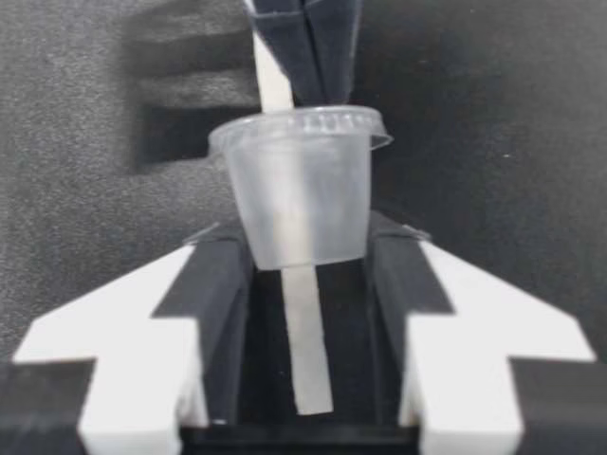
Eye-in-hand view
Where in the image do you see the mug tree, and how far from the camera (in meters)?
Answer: This photo doesn't show any mug tree.
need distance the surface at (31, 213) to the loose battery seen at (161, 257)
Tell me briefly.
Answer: This photo doesn't show any loose battery.
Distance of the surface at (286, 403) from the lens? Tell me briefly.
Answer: The camera sees the surface at (286, 403) at a depth of 0.16 m.
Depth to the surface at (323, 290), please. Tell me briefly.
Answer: In this image, the depth of the surface at (323, 290) is roughly 0.17 m.
